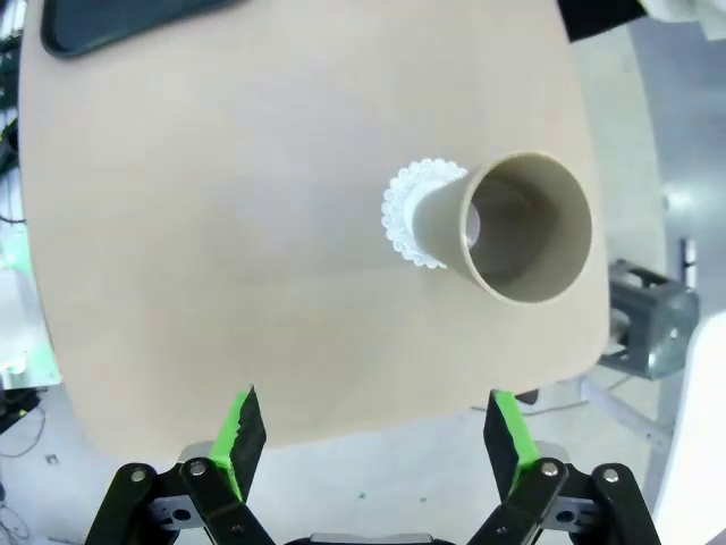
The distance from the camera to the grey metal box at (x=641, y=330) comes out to 103 cm.
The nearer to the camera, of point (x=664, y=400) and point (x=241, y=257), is point (x=241, y=257).
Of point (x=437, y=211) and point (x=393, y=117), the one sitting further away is point (x=393, y=117).
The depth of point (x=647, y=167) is 133 cm.
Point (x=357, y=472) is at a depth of 134 cm.
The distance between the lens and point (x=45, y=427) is 122 cm.
